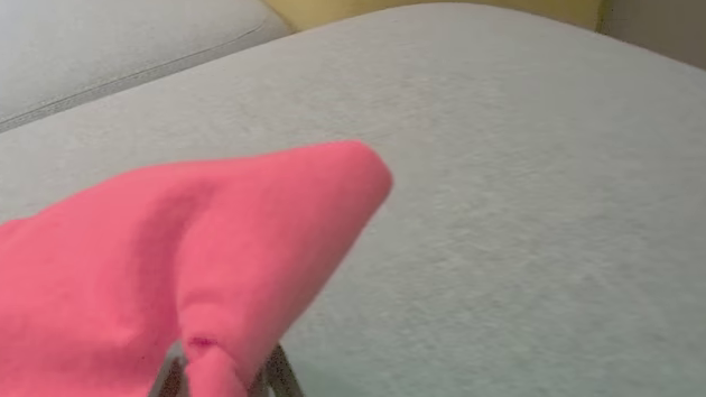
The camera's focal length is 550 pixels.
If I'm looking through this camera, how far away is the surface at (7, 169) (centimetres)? 29.7
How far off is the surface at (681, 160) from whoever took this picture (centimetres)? 25.3
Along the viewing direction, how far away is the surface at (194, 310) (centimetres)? 8.4
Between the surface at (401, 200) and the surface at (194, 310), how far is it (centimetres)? 16.0
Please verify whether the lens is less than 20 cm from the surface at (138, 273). yes
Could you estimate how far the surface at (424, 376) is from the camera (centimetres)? 16.8
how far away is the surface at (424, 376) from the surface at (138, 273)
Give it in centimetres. 10.0
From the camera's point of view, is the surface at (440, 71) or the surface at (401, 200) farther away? surface at (440, 71)
